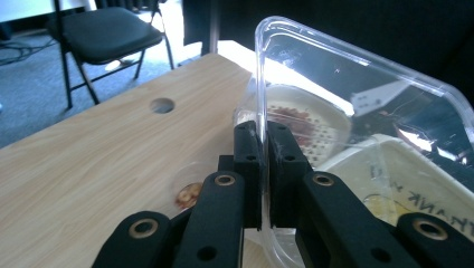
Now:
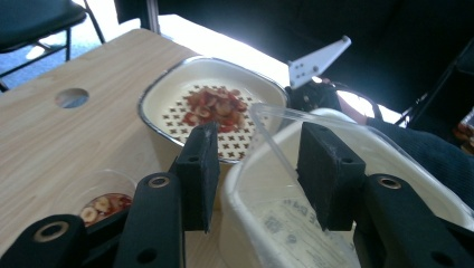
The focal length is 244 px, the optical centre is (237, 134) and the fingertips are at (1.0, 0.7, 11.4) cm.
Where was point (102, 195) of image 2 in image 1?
[194, 183]
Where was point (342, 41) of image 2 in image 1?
[402, 81]
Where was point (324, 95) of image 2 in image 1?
[385, 125]
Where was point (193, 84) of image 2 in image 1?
[271, 104]
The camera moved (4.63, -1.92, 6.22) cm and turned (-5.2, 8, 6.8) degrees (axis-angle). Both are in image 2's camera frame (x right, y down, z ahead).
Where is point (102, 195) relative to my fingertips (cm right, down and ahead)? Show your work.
In image 1: (194, 183)
Lens distortion: small
Without the rotation = (194, 183) rotated by (5.2, -8, -6.8) degrees = (164, 168)
Parallax in x = 164 - 102 = 62 px
Pixels from centre = 164 - 237 = -73 px
Depth = (focal length * move right - pixels from centre * move ahead) / parallax = (244 * 4.63 - (-73) * 6.22) / 62 = (1129.72 - (-454.06)) / 62 = 1583.78 / 62 = 25.5 cm
Right of the camera ≈ -14.2 cm
Down from the camera ≈ 6.5 cm
Offset = (right, down, depth) - fingertips = (-14.2, 6.5, 25.5) - (1.0, 0.7, 11.4) = (-15.2, 5.8, 14.1) cm
Would the fingertips close on that exact spot? no
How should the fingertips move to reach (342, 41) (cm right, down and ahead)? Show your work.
In image 1: (402, 81)
Lens distortion: small, but there's too little parallax to triangulate reliably
Depth ≈ 29.7 cm
Right of the camera ≈ 13.0 cm
Down from the camera ≈ -11.4 cm
Offset = (right, down, depth) - fingertips = (13.0, -11.4, 29.7) - (1.0, 0.7, 11.4) = (12.0, -12.1, 18.3) cm
Would the fingertips close on that exact spot? no
